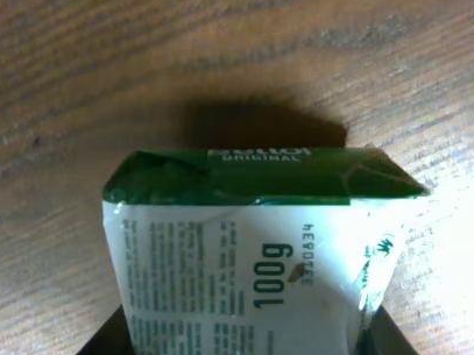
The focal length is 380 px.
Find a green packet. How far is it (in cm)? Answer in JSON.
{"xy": [256, 233], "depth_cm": 6.2}
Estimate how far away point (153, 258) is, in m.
0.064
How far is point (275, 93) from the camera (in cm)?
8.7
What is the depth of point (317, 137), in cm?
9.0
